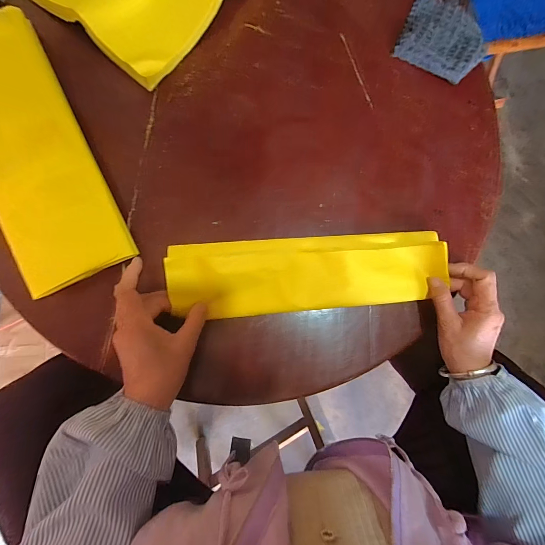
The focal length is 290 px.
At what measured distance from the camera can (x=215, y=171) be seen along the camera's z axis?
1.303 ft

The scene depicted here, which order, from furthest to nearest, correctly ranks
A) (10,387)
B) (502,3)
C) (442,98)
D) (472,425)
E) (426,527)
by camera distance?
(502,3), (442,98), (10,387), (472,425), (426,527)

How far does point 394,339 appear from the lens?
0.394m

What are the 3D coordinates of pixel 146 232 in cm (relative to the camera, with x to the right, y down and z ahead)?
(-16.3, -5.3, 38.3)

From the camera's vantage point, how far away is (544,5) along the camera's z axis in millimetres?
703

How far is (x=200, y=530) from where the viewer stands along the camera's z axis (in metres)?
0.231

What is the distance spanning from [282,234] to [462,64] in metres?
0.367

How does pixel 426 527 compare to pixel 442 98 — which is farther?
pixel 442 98

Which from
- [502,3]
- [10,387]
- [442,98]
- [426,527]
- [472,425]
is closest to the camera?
[426,527]

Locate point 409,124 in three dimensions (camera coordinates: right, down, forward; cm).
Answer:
(20.4, -22.1, 42.4)

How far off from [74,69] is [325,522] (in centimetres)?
61.3

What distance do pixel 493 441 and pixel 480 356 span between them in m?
0.089

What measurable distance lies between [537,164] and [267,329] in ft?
4.244

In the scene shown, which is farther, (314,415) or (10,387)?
(314,415)

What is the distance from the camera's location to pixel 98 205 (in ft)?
1.167

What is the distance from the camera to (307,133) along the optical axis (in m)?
0.415

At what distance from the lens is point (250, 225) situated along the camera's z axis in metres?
0.395

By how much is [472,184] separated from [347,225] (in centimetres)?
20.3

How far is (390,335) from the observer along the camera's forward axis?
1.300 feet

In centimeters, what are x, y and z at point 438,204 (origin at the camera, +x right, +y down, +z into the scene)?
(24.4, -10.1, 42.0)

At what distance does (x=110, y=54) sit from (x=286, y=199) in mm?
296

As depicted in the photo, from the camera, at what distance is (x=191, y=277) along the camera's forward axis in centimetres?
34.8
